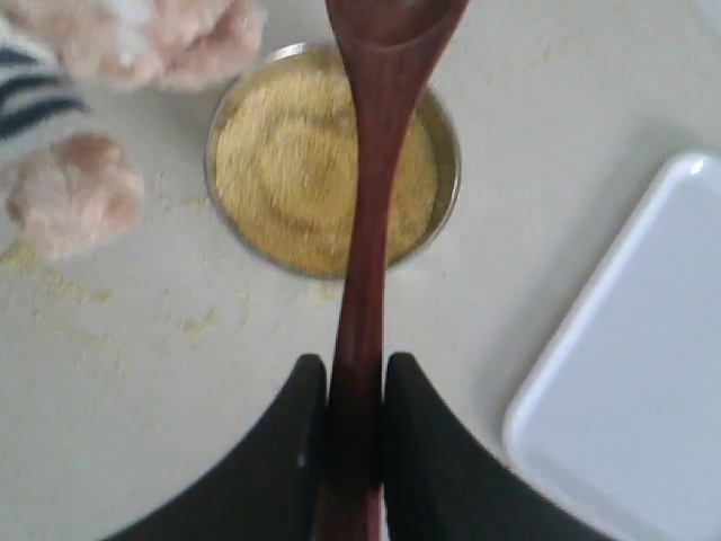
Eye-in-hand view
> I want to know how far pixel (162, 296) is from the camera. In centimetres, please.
About 33.9 centimeters
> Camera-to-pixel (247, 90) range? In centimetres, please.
About 30.4 centimeters
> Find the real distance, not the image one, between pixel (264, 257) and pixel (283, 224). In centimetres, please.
About 2.5 centimeters
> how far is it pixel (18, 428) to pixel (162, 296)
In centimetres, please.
About 10.9 centimeters
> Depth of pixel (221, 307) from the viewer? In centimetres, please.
About 34.2 centimeters
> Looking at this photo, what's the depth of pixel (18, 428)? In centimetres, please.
About 32.4 centimeters
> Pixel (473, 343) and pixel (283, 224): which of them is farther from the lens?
Pixel (473, 343)
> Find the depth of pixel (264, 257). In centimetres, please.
About 29.3 centimeters
